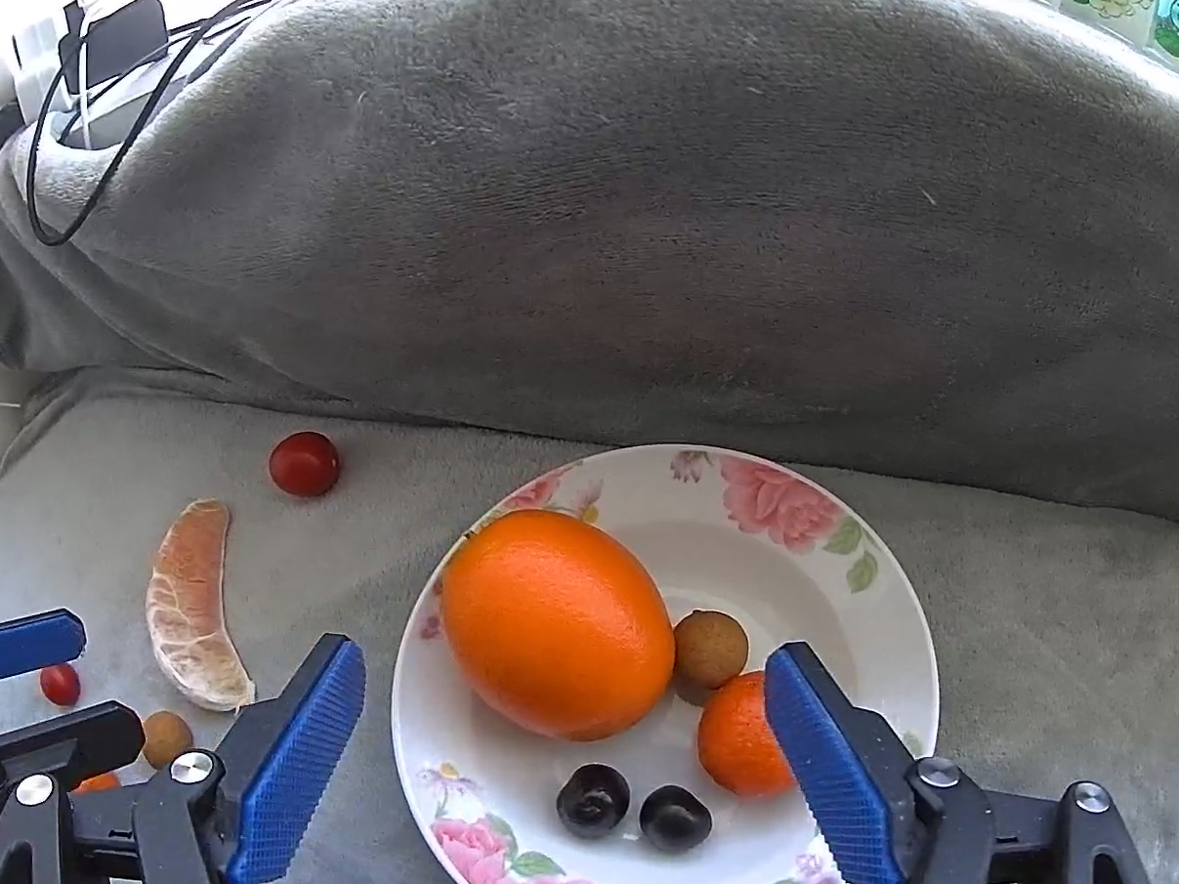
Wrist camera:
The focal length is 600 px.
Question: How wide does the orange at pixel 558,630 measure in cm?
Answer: About 6.1 cm.

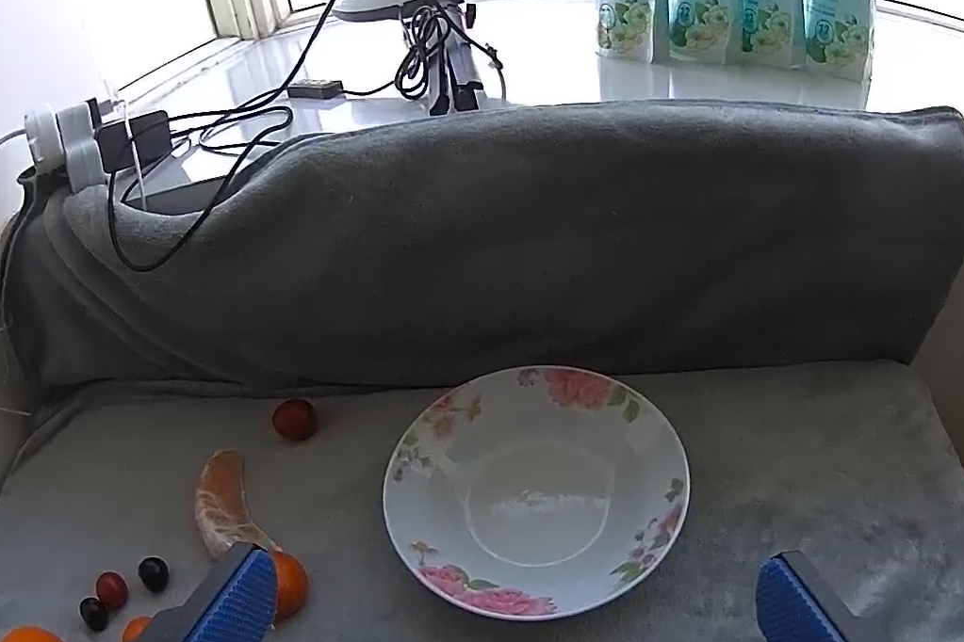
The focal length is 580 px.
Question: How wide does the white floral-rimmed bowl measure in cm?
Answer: About 17.9 cm.

